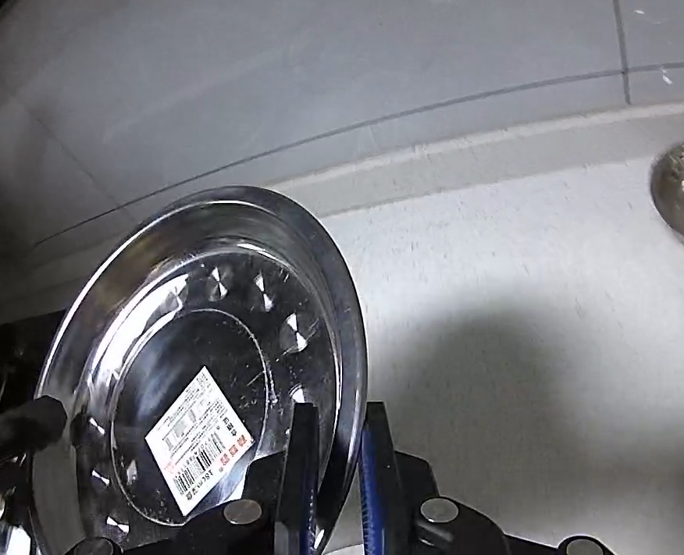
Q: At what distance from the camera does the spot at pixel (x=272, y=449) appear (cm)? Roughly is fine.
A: 13 cm
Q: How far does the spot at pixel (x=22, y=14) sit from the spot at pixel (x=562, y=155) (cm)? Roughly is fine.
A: 54 cm
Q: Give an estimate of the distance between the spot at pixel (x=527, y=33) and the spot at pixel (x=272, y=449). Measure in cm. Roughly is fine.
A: 36 cm
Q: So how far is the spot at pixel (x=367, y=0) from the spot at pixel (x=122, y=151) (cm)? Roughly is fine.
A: 32 cm
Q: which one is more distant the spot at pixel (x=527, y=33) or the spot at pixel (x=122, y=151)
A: The spot at pixel (x=122, y=151)
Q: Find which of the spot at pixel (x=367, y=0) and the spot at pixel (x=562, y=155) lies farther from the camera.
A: The spot at pixel (x=562, y=155)
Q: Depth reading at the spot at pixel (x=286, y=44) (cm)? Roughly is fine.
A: 37 cm
